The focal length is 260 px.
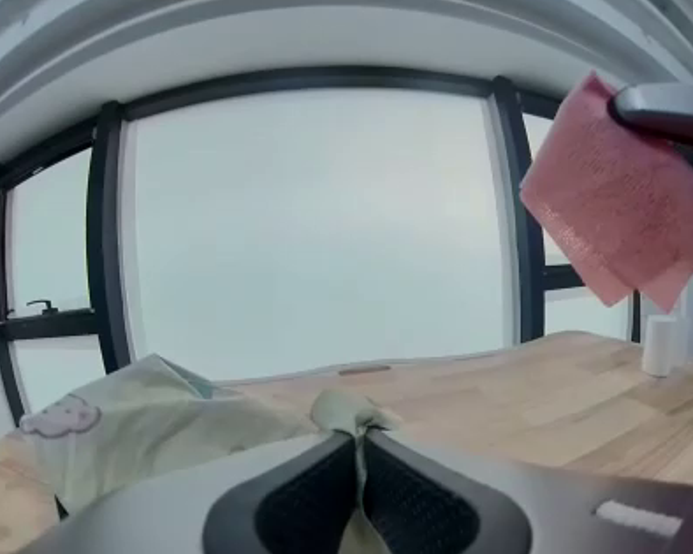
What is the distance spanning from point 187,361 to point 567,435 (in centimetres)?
112.3

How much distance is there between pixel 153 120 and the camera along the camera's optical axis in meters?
0.896

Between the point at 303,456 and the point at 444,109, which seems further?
the point at 444,109

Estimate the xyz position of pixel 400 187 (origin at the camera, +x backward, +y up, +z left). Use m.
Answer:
(-0.960, 0.336, -0.197)

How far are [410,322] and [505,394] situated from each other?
0.590 meters

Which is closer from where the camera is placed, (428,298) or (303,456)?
(303,456)

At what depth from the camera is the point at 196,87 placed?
84.0 cm

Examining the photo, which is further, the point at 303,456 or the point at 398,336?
the point at 398,336

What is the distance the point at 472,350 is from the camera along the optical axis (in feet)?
3.200

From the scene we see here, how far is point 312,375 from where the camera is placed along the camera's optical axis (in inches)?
22.72

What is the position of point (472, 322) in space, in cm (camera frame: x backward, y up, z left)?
(-97.7, -17.6, -49.7)

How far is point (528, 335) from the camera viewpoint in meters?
0.895

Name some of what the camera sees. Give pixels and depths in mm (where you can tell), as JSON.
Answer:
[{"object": "pale green umbrella", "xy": [136, 408]}, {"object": "wooden table", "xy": [532, 386], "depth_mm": 381}, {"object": "pink cloth", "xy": [618, 211]}, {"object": "white bottle", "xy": [660, 345]}]

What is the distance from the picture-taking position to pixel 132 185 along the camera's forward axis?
2.905ft

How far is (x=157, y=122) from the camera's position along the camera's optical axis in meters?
0.897

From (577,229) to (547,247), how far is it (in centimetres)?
107.5

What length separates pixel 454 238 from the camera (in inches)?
38.29

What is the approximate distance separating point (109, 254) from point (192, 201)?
371 millimetres
